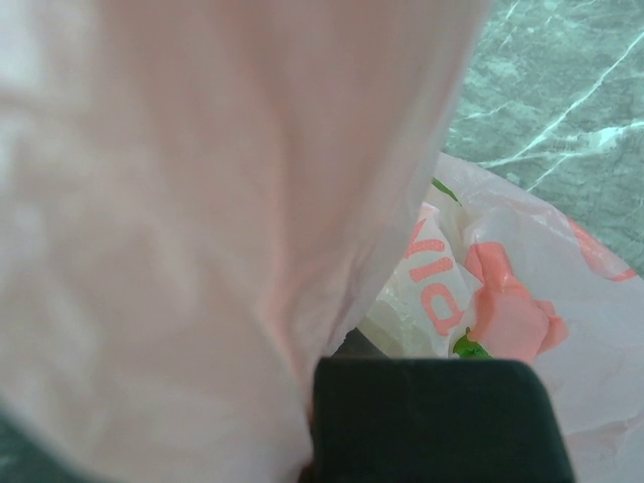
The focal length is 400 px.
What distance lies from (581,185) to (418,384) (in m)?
0.249

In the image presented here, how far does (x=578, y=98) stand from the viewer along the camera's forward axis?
0.241 metres

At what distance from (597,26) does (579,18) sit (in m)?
0.012

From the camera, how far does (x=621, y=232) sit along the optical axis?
0.731ft

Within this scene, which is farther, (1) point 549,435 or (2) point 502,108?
(2) point 502,108

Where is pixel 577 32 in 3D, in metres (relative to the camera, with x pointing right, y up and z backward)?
(0.155, 0.130, -0.246)

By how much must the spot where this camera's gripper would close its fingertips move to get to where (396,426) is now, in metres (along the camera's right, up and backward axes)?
(0.011, 0.004, 0.118)

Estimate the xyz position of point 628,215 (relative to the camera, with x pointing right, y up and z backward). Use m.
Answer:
(0.170, 0.013, -0.223)

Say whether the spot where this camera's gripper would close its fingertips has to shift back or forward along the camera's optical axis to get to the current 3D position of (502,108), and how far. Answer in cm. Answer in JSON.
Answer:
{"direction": "forward", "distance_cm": 10.8}

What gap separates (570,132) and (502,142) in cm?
3.8

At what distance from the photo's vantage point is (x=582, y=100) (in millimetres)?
239

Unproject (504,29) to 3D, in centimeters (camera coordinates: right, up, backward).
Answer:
(11.7, 14.1, -26.3)

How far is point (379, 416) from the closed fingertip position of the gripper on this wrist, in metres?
0.118

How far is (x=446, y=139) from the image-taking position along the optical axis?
0.265m

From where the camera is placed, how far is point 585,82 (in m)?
0.240

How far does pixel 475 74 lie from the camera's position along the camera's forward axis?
26.6 centimetres

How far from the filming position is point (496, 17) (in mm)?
266

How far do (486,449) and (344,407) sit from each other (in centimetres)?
1.1

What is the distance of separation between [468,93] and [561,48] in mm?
60

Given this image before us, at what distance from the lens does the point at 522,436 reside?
3.0 cm

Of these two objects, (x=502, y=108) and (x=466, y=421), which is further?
(x=502, y=108)

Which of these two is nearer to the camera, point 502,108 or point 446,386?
point 446,386

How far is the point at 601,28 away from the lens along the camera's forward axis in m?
0.241
